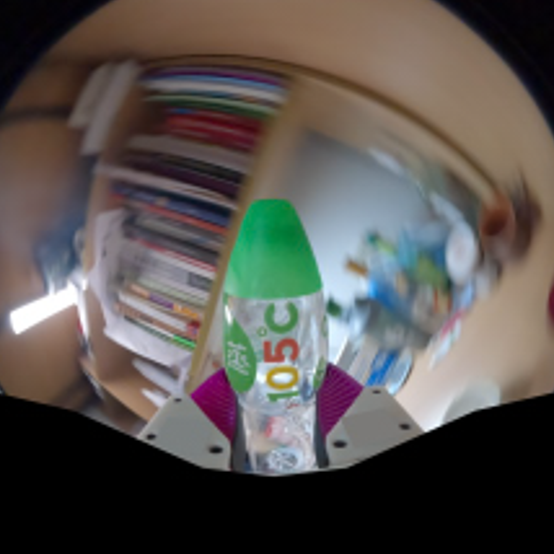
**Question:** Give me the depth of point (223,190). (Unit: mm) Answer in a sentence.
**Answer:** The estimated depth of point (223,190) from the camera is 319 mm.

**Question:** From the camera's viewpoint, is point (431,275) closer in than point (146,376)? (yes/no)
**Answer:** Yes.

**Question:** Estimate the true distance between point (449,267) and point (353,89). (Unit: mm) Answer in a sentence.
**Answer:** The straight-line distance between point (449,267) and point (353,89) is 331 mm.

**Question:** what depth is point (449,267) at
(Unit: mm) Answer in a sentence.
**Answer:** From where the picture was taken, point (449,267) is about 312 mm away.

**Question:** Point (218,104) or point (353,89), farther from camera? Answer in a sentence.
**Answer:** Between point (218,104) and point (353,89), the one lying at greater depth is point (218,104).

